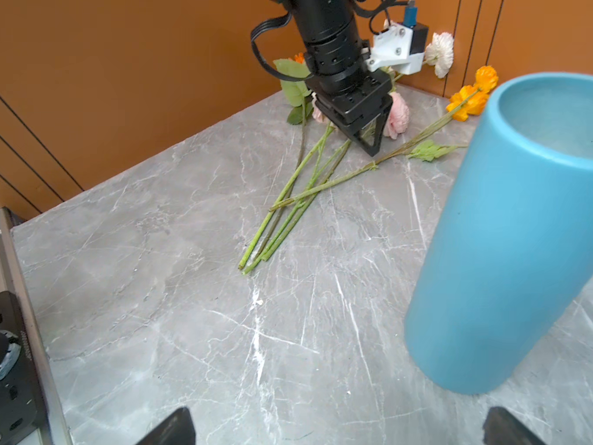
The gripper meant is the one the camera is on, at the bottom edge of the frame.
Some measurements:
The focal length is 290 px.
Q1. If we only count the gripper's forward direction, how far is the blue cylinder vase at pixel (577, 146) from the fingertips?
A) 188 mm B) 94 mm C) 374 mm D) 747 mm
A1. B

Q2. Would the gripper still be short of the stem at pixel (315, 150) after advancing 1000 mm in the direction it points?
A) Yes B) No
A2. B

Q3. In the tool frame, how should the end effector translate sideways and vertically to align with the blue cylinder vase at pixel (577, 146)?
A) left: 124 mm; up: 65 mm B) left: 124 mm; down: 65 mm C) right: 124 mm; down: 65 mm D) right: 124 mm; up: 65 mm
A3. D

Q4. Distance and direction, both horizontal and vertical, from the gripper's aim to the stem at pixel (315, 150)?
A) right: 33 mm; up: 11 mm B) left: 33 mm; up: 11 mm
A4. B

